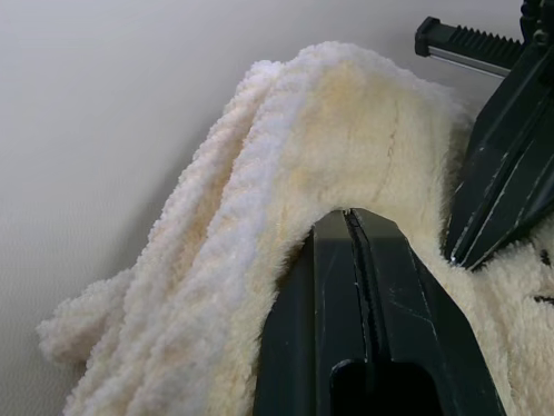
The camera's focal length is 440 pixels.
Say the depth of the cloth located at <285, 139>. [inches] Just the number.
3.5
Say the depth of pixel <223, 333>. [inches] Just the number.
2.5
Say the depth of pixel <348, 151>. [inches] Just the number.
4.0
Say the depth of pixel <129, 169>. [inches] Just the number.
5.5
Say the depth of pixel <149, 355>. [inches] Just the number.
2.6
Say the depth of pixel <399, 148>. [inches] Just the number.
4.3
